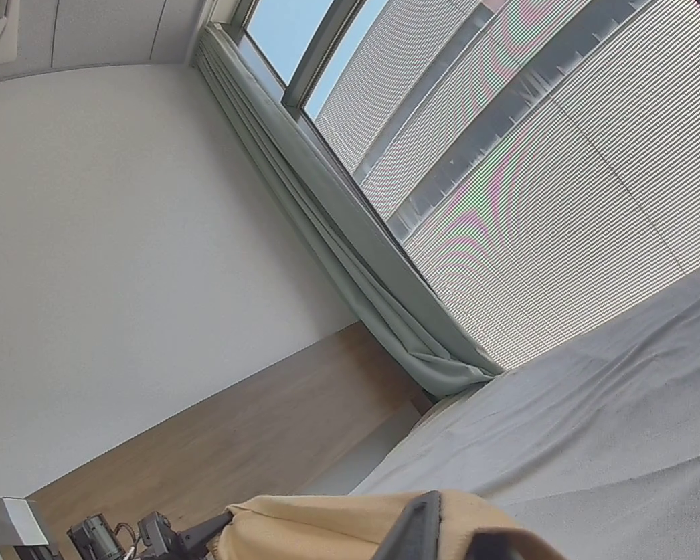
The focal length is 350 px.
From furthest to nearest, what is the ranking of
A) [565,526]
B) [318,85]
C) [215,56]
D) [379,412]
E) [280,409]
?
1. [215,56]
2. [318,85]
3. [379,412]
4. [280,409]
5. [565,526]

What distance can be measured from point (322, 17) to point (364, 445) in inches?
75.03

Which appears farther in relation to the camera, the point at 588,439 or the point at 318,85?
the point at 318,85

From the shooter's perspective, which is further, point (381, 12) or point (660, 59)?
point (381, 12)

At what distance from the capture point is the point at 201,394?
1.085 m

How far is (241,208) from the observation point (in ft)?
5.327

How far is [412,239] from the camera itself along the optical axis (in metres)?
1.338

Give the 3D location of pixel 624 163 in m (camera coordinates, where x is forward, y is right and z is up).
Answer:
(0.750, 0.738, 0.351)

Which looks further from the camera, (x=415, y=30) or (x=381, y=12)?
(x=381, y=12)

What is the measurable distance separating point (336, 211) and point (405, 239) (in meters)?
0.299

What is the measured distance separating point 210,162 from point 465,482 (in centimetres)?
175.0

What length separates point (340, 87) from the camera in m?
1.521

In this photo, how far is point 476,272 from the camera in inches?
45.62

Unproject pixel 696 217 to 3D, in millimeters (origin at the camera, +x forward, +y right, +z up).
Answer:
(626, 901, 198)

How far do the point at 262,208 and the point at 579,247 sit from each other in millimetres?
1366

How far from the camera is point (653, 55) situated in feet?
2.051

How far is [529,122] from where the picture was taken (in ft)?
3.050

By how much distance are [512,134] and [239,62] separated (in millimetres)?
1486

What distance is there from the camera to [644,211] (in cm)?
72.9

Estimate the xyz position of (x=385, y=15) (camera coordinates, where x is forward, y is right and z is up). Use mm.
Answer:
(1264, 87, 1095)

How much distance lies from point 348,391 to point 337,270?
47.8cm

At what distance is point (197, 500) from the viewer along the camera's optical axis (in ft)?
2.787

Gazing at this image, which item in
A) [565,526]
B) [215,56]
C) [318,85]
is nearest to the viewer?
[565,526]
